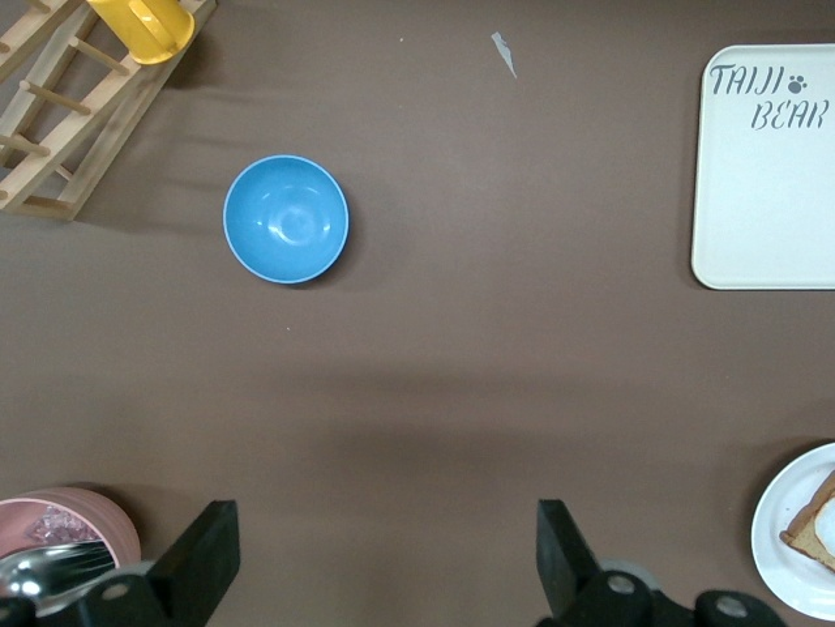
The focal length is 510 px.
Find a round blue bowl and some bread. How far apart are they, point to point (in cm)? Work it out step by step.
Round blue bowl: pixel (285, 209), depth ~ 57.1 cm
Bread: pixel (801, 536), depth ~ 59.0 cm
Difference across the image ~ 71.1 cm
Depth difference = 59.0 - 57.1 = 1.9 cm
Distance = sqrt(difference across the image**2 + depth difference**2) = sqrt(71.1**2 + 1.9**2) = 71.1 cm
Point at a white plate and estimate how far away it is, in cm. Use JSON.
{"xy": [796, 578], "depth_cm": 60.5}
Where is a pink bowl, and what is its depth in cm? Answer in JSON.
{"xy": [21, 510], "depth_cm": 59.1}
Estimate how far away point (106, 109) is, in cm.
51.7
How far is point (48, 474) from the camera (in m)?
0.632
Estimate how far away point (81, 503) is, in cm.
57.0
